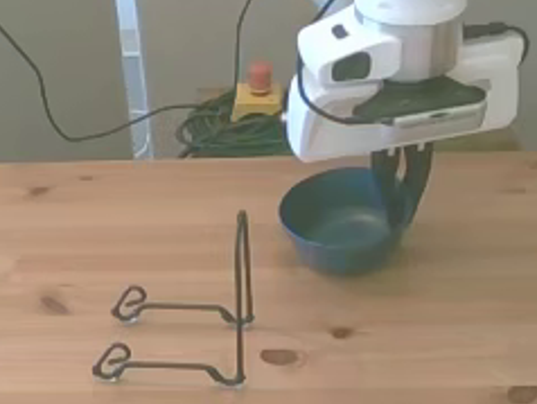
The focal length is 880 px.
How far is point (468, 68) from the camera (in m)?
0.720
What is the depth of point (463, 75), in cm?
72.3
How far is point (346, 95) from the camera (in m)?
0.704
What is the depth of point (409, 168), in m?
0.779
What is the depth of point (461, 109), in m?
0.743
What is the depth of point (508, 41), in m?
0.729
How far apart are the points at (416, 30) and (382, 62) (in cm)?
3.5
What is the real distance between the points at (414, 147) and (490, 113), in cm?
7.0
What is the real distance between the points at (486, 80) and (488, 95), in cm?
1.5
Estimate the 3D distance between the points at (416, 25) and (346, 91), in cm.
7.4
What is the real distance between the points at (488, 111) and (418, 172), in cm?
8.0
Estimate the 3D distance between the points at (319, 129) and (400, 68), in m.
0.085
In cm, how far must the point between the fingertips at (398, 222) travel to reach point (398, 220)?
1.7
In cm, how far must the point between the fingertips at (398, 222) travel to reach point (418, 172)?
6.4
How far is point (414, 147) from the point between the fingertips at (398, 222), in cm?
9.0
